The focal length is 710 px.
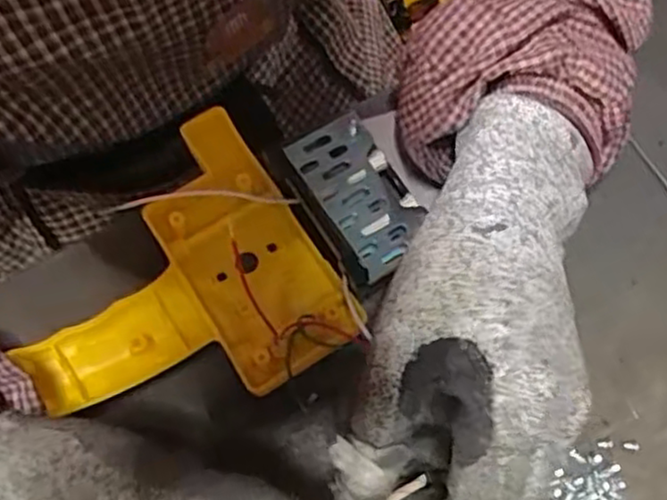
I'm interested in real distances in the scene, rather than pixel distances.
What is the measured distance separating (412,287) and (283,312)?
112 mm

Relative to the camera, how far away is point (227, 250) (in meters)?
0.339

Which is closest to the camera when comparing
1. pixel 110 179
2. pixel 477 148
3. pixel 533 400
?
pixel 533 400

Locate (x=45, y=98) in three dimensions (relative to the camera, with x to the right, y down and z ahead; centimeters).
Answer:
(-13.2, -7.0, 33.7)

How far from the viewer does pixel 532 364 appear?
0.206 metres

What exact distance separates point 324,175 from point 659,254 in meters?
0.166

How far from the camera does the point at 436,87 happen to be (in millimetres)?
286

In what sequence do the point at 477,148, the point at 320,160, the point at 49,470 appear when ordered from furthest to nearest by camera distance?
the point at 320,160 > the point at 477,148 > the point at 49,470

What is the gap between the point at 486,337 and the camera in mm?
215

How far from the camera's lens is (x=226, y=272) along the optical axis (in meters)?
0.338

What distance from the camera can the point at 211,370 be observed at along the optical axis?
0.327 m

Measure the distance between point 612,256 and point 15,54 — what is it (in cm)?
27.9

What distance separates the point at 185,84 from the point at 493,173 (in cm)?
20.6

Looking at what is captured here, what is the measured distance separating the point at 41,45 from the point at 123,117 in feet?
0.274

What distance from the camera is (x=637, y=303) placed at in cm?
33.3

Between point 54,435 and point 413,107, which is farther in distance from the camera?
point 413,107

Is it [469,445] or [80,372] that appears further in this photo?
[80,372]

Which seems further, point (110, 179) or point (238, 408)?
point (110, 179)

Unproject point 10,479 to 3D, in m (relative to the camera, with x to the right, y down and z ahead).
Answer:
(-0.099, 0.071, 0.225)

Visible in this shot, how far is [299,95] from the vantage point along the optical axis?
21.26 inches

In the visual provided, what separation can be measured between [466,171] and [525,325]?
0.233 feet

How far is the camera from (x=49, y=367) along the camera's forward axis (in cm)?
30.9

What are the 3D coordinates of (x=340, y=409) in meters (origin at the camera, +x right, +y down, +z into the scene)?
(0.003, 0.073, 0.326)
